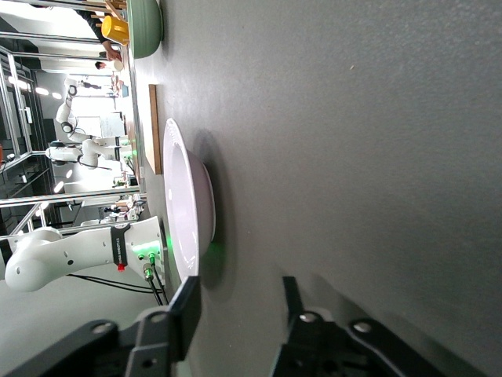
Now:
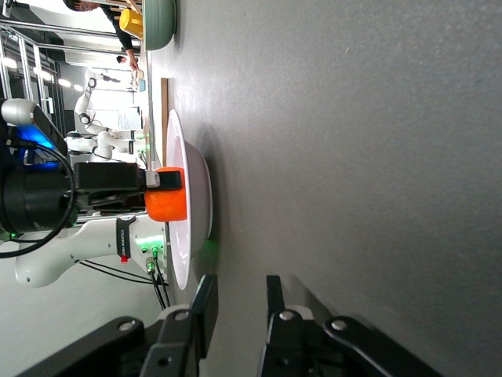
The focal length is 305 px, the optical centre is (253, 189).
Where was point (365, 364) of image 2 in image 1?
on the gripper
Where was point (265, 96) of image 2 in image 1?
[269, 105]
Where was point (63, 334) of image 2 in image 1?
hidden
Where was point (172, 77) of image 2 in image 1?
[161, 83]
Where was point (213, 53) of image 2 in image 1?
[209, 62]
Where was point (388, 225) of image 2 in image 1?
[399, 221]
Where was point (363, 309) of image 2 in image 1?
[379, 296]
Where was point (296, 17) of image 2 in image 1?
[298, 34]
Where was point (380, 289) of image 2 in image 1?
[393, 277]
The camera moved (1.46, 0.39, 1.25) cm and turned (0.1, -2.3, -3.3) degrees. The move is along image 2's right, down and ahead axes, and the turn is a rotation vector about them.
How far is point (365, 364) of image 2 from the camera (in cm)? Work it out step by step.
Same point in image 1: it moves with the camera, so can't triangulate
Depth by eye ≈ 9.2 cm
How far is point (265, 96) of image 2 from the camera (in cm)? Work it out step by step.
Same point in image 1: (269, 105)
Lens distortion: small
Without the rotation = (269, 105) rotated by (-0.1, 2.3, 3.3) degrees = (286, 107)
Parallax in x = 286 − 265 = 21 px
Pixels from centre = 286 − 253 = 33 px
Depth = (focal length × move right − pixels from centre × move ahead) / parallax = (305 × 1.46 − 33 × 1.25) / 21 = (445.3 − 41.25) / 21 = 404.05 / 21 = 19.2 cm
